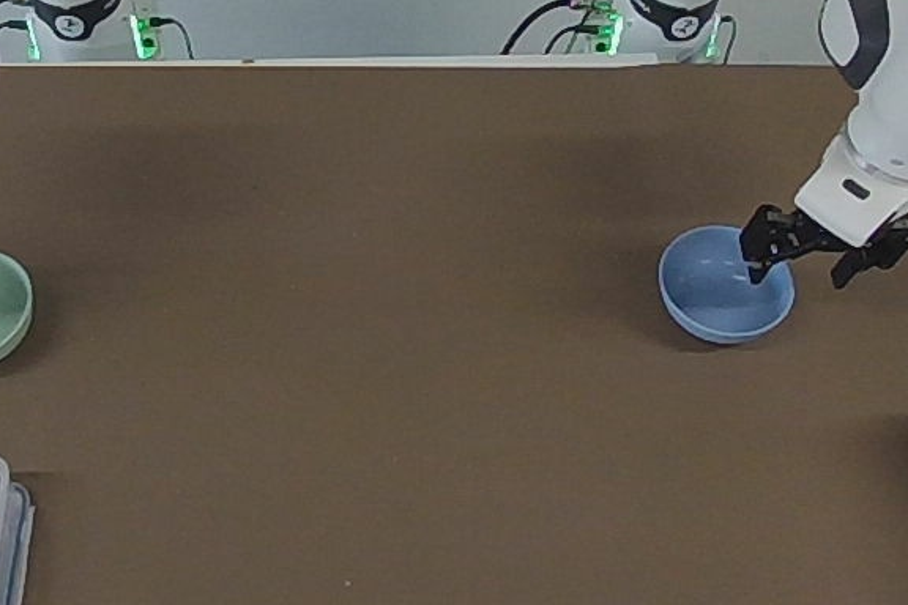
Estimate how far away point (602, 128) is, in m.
1.199
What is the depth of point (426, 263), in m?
1.073
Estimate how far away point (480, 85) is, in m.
1.234
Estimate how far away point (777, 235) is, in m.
0.880
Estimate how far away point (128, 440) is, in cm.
94.3
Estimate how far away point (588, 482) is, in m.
0.926
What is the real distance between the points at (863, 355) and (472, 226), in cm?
43.3
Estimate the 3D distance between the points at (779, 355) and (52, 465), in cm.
74.1
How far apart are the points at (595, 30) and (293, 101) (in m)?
0.511
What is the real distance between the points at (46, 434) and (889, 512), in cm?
81.0
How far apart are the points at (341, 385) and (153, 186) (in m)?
0.342
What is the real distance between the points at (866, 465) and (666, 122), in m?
0.467
